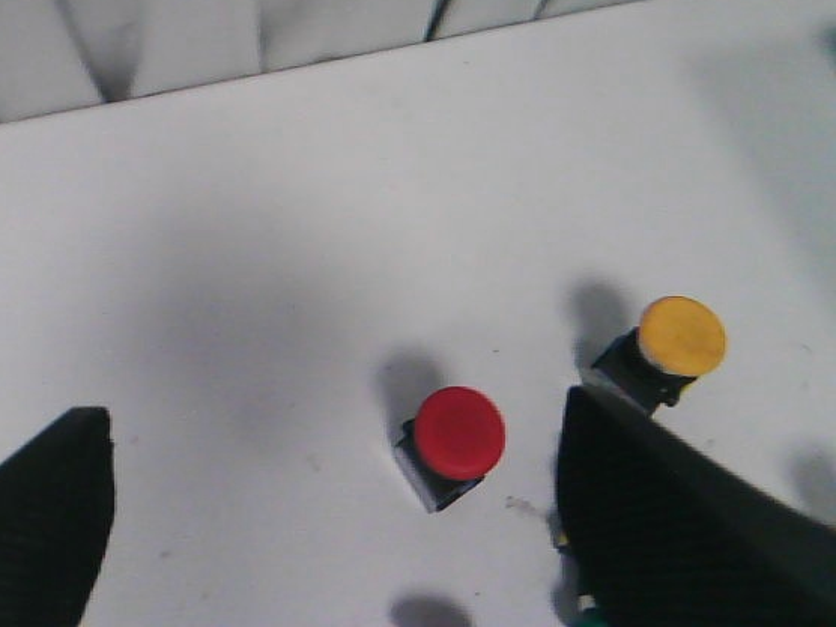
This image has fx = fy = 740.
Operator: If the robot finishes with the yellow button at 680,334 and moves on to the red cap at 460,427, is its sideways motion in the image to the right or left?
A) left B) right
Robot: A
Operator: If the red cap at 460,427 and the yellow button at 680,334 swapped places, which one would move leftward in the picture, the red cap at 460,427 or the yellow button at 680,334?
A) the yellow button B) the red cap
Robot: A
